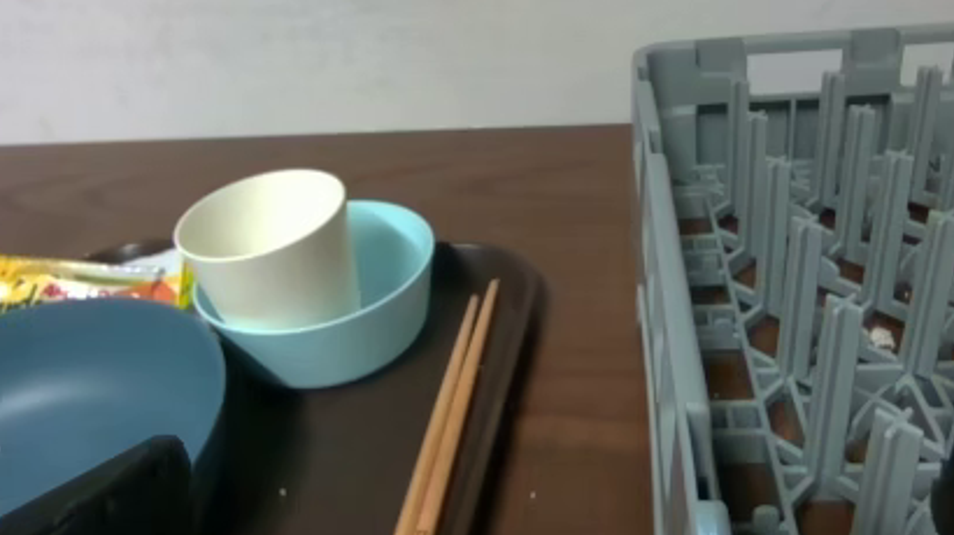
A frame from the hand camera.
the white cup physical width (mm) ... 66
sensor-to-white cup distance (mm) ... 331
